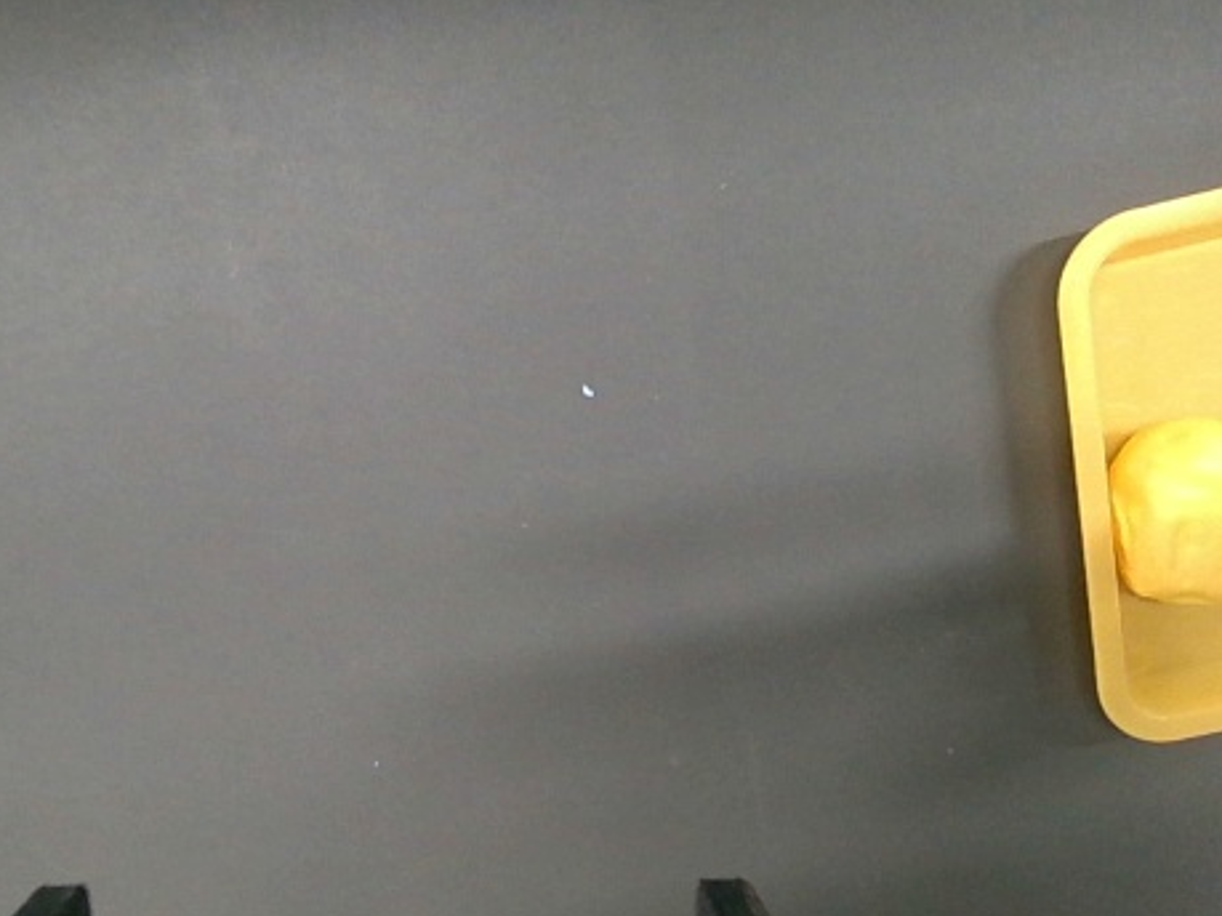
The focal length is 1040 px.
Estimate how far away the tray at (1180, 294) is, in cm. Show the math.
True size ≈ 26.1 cm
Edge pixels: (1183, 198), (1183, 736)
Size in the image = 736 - 198 = 538 px
Depth = focal length * true size / size in the image = 1040 * 26.1 / 538 = 50.5 cm
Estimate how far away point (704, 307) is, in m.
0.499
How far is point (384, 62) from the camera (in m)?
0.476
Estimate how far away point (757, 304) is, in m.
0.499
